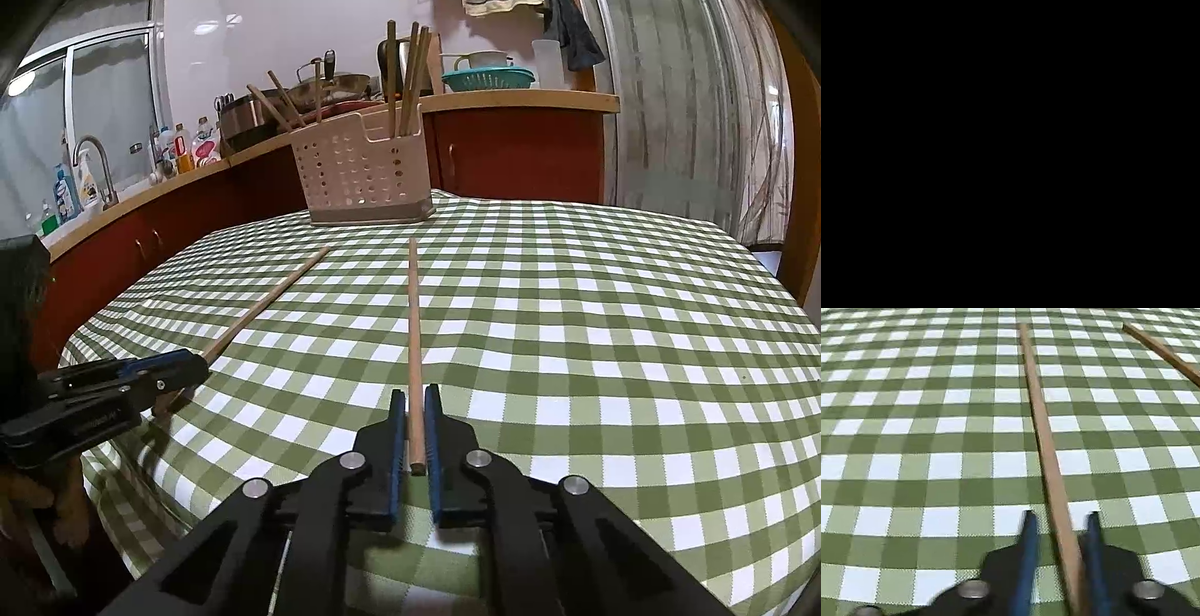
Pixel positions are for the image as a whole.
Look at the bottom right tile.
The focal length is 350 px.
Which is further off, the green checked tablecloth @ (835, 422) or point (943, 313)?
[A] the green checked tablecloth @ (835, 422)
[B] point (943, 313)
B
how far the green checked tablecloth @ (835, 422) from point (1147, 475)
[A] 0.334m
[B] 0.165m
B
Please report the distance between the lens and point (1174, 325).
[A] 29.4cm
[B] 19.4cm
A
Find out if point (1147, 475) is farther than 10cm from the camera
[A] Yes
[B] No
A
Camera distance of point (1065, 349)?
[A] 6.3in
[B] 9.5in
B
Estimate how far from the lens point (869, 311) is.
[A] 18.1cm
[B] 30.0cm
B
